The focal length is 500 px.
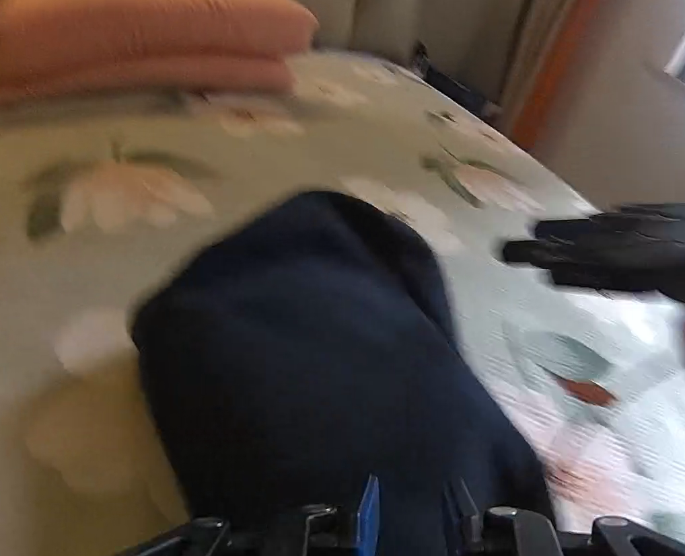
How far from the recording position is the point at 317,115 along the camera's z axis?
2.948 ft

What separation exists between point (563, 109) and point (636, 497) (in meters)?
1.653

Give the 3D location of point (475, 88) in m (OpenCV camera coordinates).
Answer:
(0.514, -0.796, 1.909)

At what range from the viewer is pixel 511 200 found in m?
0.853

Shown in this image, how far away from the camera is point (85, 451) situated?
278mm

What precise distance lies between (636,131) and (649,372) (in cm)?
127.0

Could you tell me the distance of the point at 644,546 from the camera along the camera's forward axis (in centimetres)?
7.0

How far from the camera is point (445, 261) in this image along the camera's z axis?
1.962 ft

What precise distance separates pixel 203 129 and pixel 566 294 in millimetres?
576

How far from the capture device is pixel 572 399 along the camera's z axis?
1.484 ft

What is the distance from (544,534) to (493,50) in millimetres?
2035

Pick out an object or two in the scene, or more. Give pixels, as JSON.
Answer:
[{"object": "dark navy garment", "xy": [309, 361]}]

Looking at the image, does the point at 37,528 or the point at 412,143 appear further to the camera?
the point at 412,143

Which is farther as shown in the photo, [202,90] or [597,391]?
[202,90]

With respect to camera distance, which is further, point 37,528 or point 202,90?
point 202,90

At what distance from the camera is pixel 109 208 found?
0.497 metres

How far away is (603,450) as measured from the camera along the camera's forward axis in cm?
40.3

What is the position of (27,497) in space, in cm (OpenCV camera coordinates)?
(-19.8, 12.0, 23.9)
